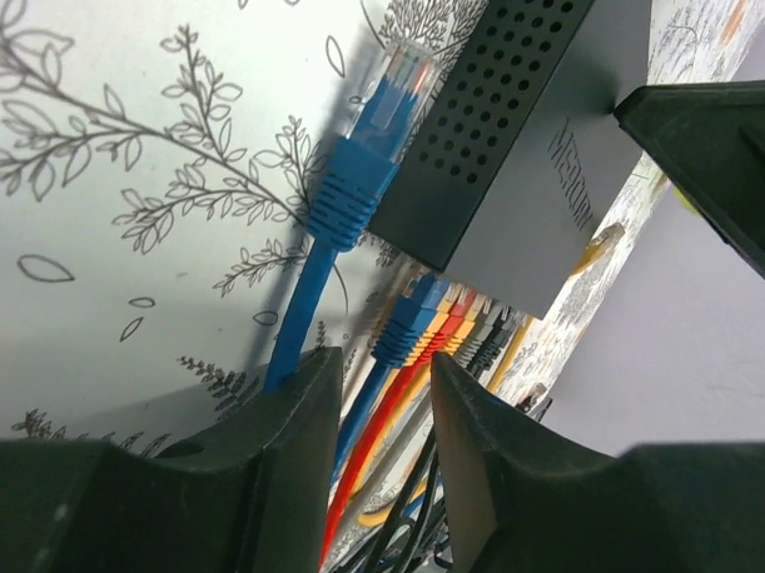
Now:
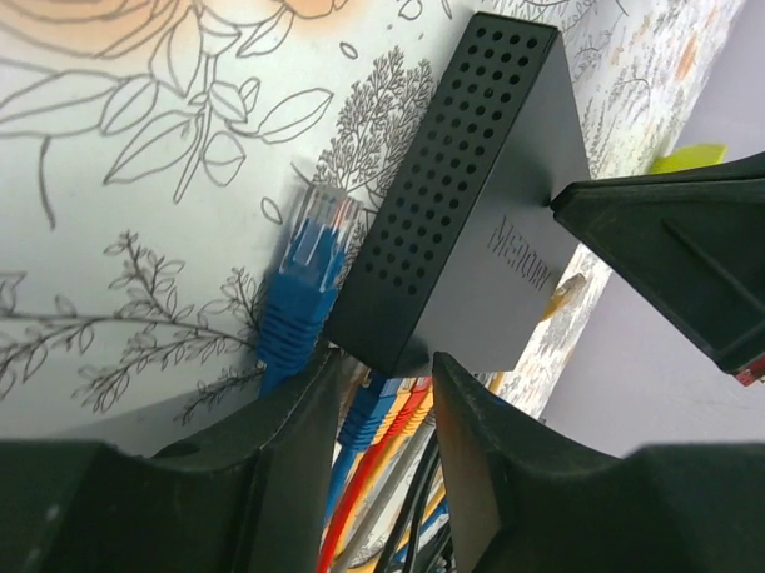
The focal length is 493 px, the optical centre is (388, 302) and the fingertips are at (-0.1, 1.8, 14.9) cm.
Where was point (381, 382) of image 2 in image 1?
[425, 289]
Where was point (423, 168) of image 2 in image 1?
[490, 49]
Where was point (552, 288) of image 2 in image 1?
[589, 236]
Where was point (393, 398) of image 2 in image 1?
[433, 314]
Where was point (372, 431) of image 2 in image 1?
[409, 346]
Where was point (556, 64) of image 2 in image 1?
out of view
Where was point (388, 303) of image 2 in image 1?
[442, 196]
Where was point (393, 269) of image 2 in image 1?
[451, 158]
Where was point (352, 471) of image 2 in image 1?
[381, 394]
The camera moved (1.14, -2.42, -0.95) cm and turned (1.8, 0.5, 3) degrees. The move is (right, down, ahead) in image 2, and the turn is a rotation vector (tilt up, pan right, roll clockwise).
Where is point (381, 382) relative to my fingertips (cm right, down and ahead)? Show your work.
Same point in image 1: (425, 289)
Lens distortion: small
With the camera's turn undone = (425, 289) rotated by (-1.8, -0.5, -3) degrees = (420, 303)
Shift in y = 303 - 382 = -79 px
Pixels from centre = 303 - 302 = 1 px
Depth = (focal length · move down - pixels from centre · move ahead) / shift = (493 · (-2.42) - 1 · (-0.95)) / (-79) = (-1193.06 - (-0.95)) / (-79) = -1192.11 / (-79) = 15.1 cm
Right of the camera = (x - centre x) · depth / focal length = (381 - 388) · 15.1 / 493 = -0.2 cm
Down from the camera = (y - centre y) · depth / focal length = (382 - 302) · 15.1 / 493 = 2.5 cm
From the fingertips = (right, down, depth) - fingertips = (-0.2, 2.5, 15.1) - (-0.1, 1.8, 14.9) = (-0.1, 0.7, 0.2) cm
Would the fingertips close on that exact spot? yes
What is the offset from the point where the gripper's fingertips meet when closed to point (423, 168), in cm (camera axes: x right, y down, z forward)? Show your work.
Same point in image 1: (490, 49)
Lens distortion: small
With the camera's turn undone = (490, 49) rotated by (-1.8, -0.5, -3) degrees = (471, 64)
Shift in y = 64 - 168 = -104 px
Pixels from centre = 64 - 302 = -238 px
Depth = (focal length · move down - pixels from centre · move ahead) / shift = (493 · (-2.42) - (-238) · (-0.95)) / (-104) = (-1193.06 - 226.1) / (-104) = -1419.16 / (-104) = 13.6 cm
Right of the camera = (x - centre x) · depth / focal length = (423 - 388) · 13.6 / 493 = 1.0 cm
Down from the camera = (y - centre y) · depth / focal length = (168 - 302) · 13.6 / 493 = -3.7 cm
From the fingertips = (right, down, depth) - fingertips = (1.0, -3.7, 13.6) - (-0.1, 1.8, 14.9) = (1.1, -5.5, -1.3) cm
Would the fingertips close on that exact spot? no
